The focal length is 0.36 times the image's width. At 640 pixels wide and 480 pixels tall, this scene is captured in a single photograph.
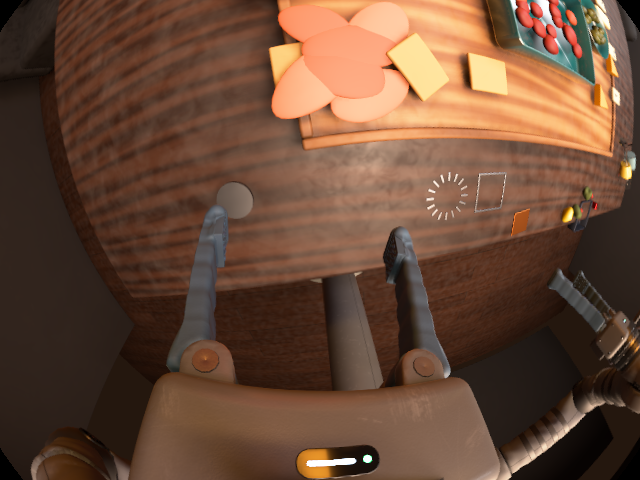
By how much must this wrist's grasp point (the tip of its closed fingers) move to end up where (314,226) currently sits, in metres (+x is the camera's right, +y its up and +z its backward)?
(-0.002, 0.018, -0.234)

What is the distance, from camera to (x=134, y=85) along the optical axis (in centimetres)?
24.6

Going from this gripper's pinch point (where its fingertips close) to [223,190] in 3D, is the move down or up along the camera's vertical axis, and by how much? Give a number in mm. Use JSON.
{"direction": "up", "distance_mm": 77}

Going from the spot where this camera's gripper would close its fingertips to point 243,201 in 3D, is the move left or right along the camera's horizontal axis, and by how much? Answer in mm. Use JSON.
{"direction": "left", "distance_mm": 121}

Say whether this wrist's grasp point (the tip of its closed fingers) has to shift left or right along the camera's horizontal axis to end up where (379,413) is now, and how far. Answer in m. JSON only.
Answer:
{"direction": "right", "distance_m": 0.023}

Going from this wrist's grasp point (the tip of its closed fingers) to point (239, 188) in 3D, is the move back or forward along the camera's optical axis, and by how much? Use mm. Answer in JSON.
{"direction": "forward", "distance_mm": 182}

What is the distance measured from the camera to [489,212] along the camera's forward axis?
415 mm

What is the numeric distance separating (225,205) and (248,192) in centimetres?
4.9

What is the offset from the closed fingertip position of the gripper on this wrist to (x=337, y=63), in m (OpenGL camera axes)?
(0.030, 0.217, -0.054)

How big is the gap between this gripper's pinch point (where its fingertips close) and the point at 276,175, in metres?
0.218

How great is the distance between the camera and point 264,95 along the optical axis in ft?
0.965

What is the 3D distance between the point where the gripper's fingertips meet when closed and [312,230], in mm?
239

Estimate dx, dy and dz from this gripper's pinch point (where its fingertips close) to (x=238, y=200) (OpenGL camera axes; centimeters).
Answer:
(-13.0, 6.1, -19.2)

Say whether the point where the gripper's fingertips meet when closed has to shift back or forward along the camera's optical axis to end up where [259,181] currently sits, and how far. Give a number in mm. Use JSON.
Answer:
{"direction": "forward", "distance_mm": 187}

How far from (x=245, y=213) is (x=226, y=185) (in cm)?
5.9

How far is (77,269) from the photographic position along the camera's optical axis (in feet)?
3.547

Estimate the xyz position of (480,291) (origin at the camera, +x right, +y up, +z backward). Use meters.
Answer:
(1.397, -0.448, -1.631)

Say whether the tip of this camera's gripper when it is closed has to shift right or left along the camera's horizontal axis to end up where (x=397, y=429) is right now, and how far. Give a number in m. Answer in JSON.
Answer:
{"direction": "right", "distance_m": 0.028}

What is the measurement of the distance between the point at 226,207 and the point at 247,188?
53 mm

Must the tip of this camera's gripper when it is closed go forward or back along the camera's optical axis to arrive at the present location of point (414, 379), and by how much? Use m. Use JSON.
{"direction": "back", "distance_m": 0.111}
